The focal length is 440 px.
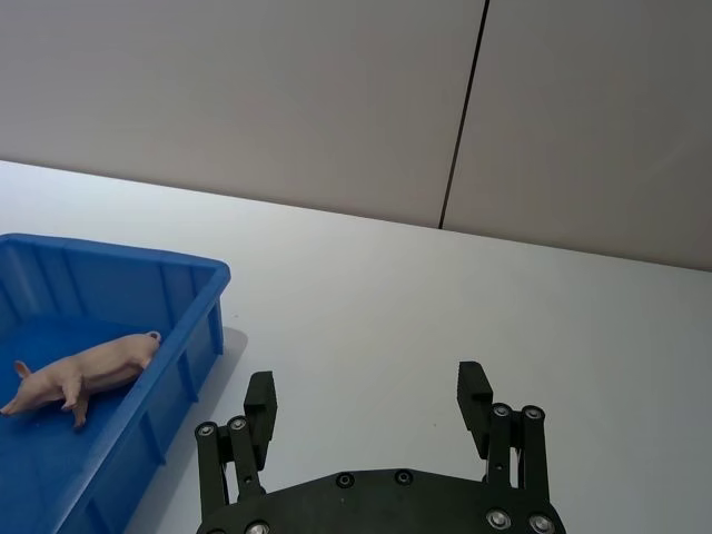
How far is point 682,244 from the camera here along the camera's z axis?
0.482 meters

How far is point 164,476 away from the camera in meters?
0.251

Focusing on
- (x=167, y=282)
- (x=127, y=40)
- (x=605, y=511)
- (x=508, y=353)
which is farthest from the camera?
(x=127, y=40)

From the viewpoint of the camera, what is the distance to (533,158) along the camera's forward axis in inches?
18.41

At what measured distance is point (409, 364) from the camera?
0.339 metres

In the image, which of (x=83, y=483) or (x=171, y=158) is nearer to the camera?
(x=83, y=483)

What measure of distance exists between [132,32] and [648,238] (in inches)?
24.12

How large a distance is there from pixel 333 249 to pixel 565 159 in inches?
10.38

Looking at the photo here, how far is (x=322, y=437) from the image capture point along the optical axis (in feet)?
0.923

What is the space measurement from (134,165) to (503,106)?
1.487 ft

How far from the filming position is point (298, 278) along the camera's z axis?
0.421m

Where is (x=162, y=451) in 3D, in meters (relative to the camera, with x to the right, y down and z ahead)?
(-0.114, 0.109, 0.258)

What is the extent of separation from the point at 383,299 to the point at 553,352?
150mm

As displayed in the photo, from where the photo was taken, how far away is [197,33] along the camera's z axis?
18.21 inches

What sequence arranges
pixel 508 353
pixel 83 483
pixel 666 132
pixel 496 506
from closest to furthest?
pixel 496 506, pixel 83 483, pixel 508 353, pixel 666 132

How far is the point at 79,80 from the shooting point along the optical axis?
510 millimetres

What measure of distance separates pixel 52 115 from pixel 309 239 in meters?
0.369

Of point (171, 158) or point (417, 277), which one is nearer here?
point (417, 277)

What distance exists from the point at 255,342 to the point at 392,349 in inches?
4.29

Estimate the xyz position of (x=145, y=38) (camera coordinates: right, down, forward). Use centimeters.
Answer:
(-22.8, -25.0, 47.3)

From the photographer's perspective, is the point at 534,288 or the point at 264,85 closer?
the point at 534,288

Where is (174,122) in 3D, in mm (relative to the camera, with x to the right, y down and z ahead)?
(-216, -173, 520)

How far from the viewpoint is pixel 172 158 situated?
547 millimetres
